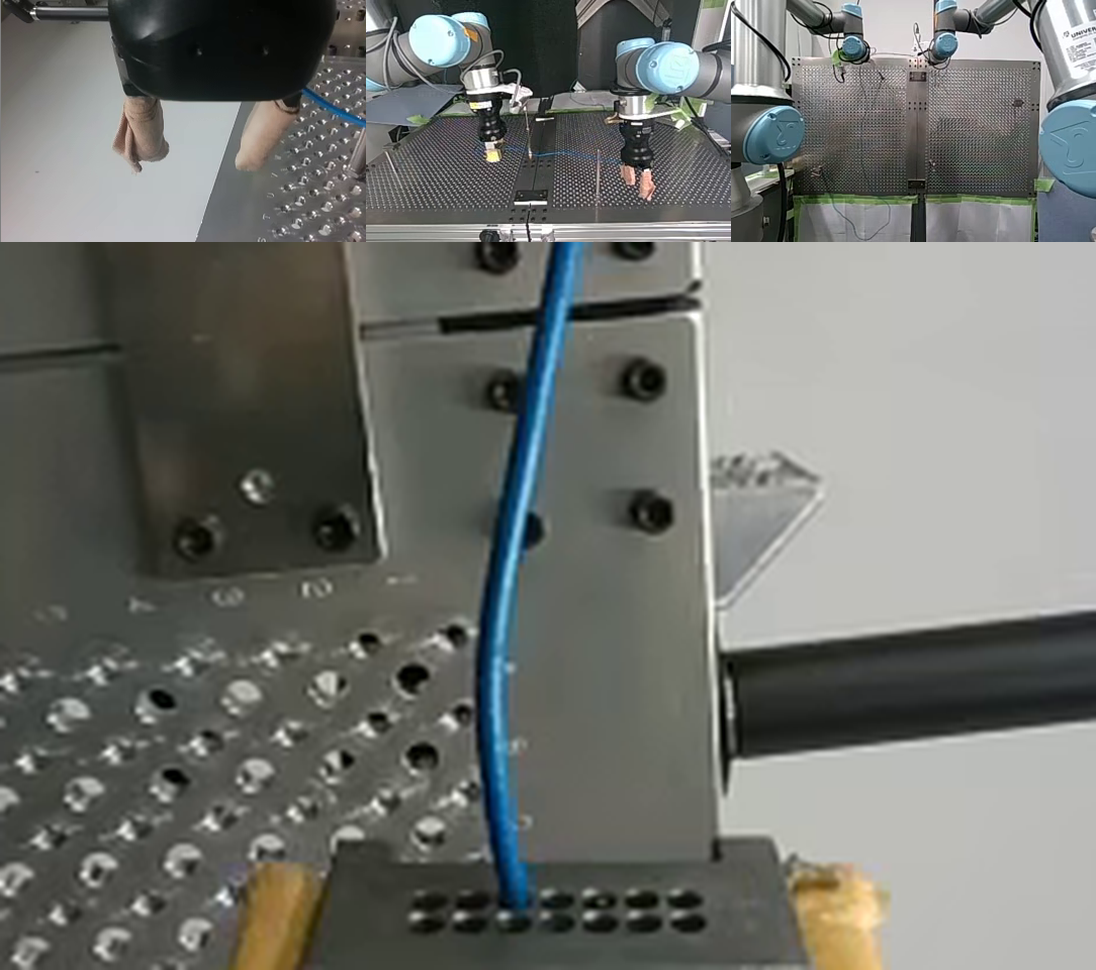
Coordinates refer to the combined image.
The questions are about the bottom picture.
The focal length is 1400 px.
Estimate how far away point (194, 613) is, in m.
0.32
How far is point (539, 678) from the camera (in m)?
0.33
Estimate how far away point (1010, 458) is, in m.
0.56
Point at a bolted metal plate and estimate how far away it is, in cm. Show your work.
Position in the image: (226, 346)
Edges: (118, 356), (358, 322)
Size in the image = sqrt((358 - 118)^2 + (356 - 322)^2) = 242 px
Real size ≈ 5.2 cm
Depth = focal length * real size / size in the image = 1400 * 5.2 / 242 = 30.1 cm
